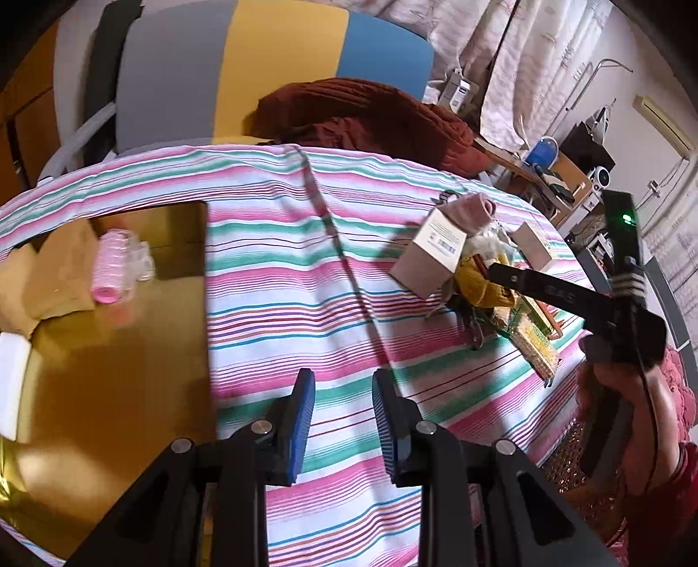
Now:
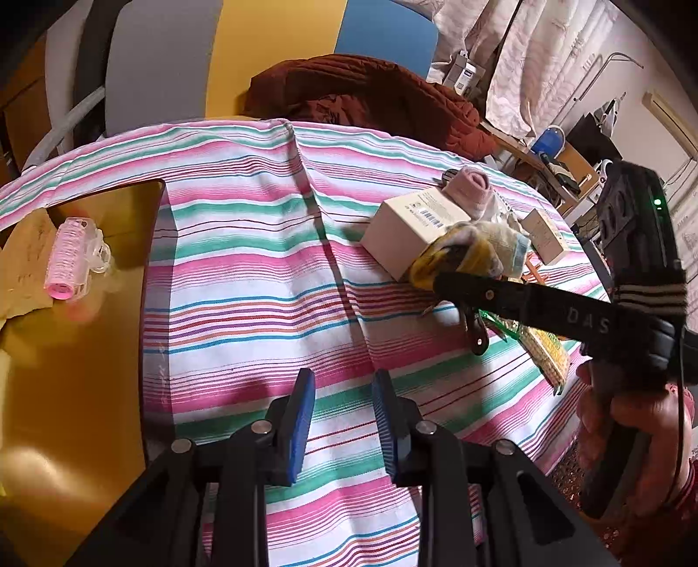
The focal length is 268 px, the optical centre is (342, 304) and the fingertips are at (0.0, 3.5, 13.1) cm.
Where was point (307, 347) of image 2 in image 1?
[332, 344]
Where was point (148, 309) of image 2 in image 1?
[208, 309]
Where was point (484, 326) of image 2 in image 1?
[478, 326]
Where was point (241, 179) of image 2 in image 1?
[266, 201]
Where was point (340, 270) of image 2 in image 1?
[357, 281]
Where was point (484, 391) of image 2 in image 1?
[482, 379]
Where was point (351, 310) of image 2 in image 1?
[367, 313]
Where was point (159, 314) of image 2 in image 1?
[208, 316]
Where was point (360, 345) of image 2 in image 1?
[376, 341]
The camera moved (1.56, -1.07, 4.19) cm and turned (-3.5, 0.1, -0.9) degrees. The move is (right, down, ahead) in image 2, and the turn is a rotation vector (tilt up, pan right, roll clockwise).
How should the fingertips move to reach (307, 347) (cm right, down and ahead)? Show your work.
In image 1: (332, 344)
Lens distortion: small
With the camera's turn undone = (332, 344) rotated by (3.5, -0.1, 0.9) degrees = (331, 327)
Shift in x = 331 - 307 = 24 px
Pixels from centre = 331 - 342 = -11 px
Depth = (focal length * move right - pixels from centre * move ahead) / shift = (268 * 1.56 - (-11) * 4.19) / 24 = (418.08 - (-46.09)) / 24 = 464.17 / 24 = 19.3 cm
Right of the camera = (x - centre x) * depth / focal length = (307 - 342) * 19.3 / 268 = -2.5 cm
Down from the camera = (y - centre y) * depth / focal length = (347 - 304) * 19.3 / 268 = 3.1 cm
From the fingertips = (right, down, depth) - fingertips = (-2.5, 3.1, 19.3) - (0.0, 3.5, 13.1) = (-2.5, -0.4, 6.2) cm
Between the fingers? no
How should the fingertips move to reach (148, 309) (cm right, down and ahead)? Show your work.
In image 1: (208, 309)
Lens distortion: too large to triangulate
Depth: about 11.3 cm
Right of the camera: about -10.1 cm
Down from the camera: about 0.2 cm
From the fingertips = (right, down, depth) - fingertips = (-10.1, 0.2, 11.3) - (0.0, 3.5, 13.1) = (-10.1, -3.3, -1.8) cm
Between the fingers? no
